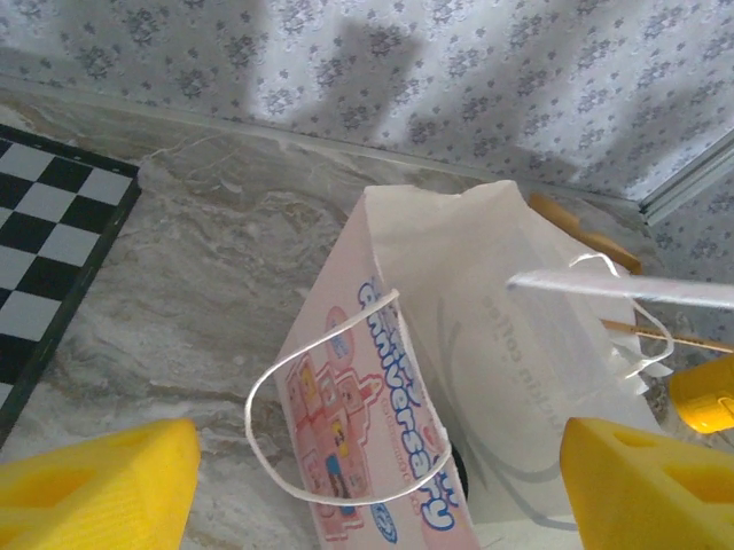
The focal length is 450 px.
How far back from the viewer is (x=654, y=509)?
0.063 m

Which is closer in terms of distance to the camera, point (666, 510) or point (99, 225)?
point (666, 510)

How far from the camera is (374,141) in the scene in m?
0.731

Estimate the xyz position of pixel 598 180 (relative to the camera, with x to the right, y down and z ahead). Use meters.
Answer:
(0.438, -0.185, 0.868)

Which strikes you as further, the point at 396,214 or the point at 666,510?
the point at 396,214

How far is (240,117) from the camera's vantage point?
66.3 cm

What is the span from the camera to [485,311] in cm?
34.2

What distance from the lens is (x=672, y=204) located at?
0.901 m

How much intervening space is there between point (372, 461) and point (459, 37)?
1.774 ft

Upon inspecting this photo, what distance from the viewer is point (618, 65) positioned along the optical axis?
0.649 metres

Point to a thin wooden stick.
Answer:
[671, 335]

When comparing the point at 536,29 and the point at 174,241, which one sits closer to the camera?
the point at 174,241

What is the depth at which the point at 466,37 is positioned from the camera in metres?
0.590

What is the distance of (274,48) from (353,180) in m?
0.202

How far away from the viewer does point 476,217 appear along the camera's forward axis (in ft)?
1.029

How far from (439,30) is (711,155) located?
59.4 centimetres

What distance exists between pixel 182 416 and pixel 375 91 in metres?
0.495

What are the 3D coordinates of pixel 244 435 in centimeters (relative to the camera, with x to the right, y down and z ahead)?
(-12.6, 15.8, 44.1)
